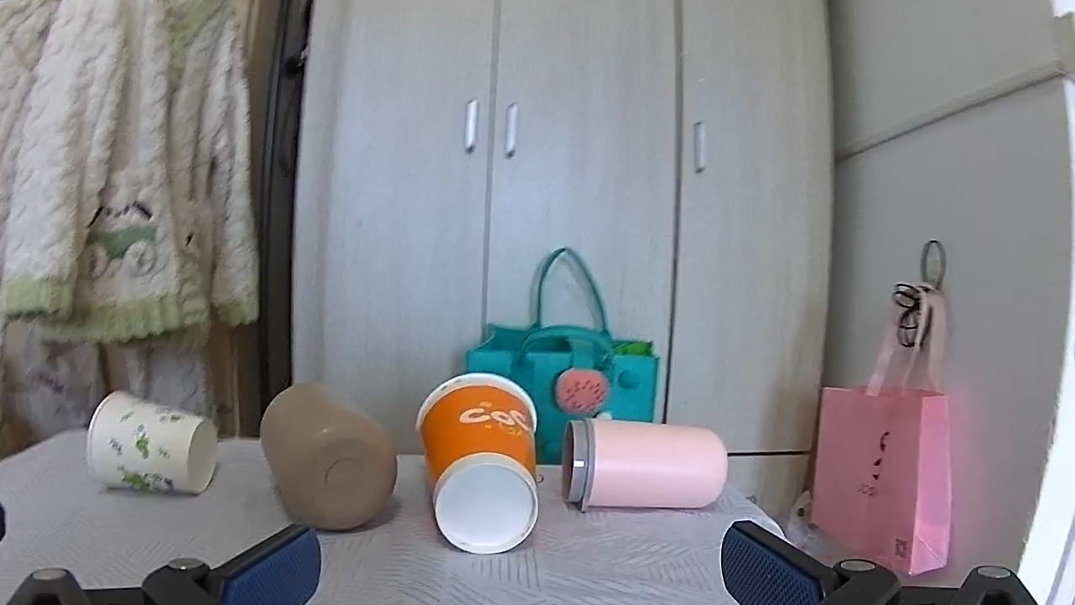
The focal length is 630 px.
If the photo were rotated 360 degrees, which side would the white leaf-print paper cup at (x=140, y=445) end up on, right or left?

left

Suppose the white leaf-print paper cup at (x=140, y=445) gets flicked horizontally so it leaves the picture as soon as possible. Does it go right or left?

left

To hide the pink bag at (x=880, y=478), which half of the photo should you cover, the right or left?

right

